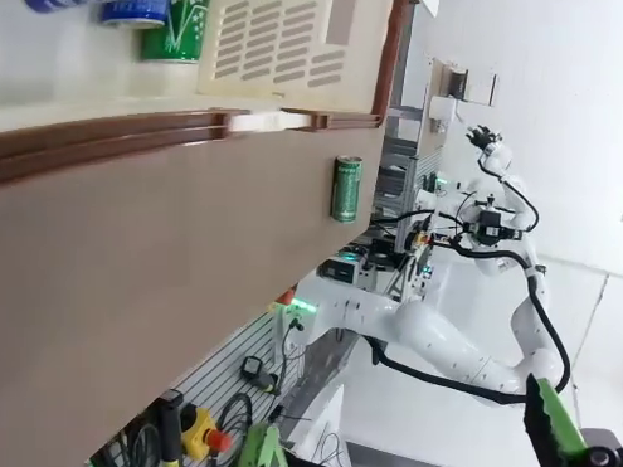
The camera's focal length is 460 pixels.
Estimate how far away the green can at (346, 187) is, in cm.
96.2
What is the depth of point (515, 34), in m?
3.693
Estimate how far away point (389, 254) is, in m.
3.119
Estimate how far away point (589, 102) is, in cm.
372.9
